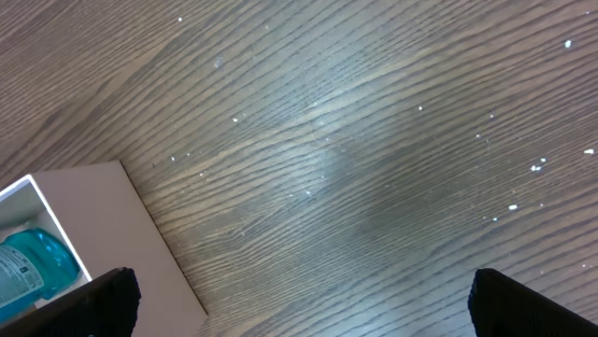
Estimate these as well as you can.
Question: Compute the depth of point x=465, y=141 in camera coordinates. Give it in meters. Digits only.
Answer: 0.301

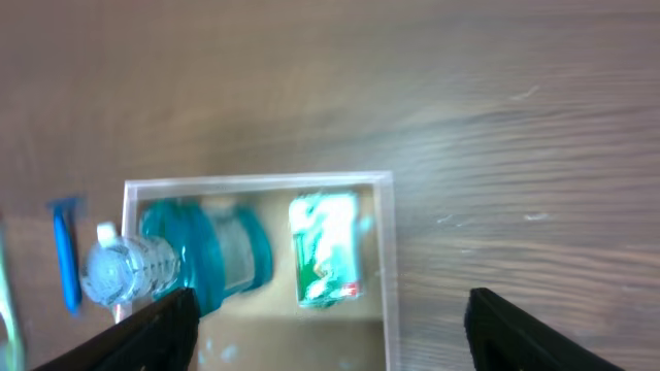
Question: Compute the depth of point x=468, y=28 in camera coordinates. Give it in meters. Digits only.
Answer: 0.311

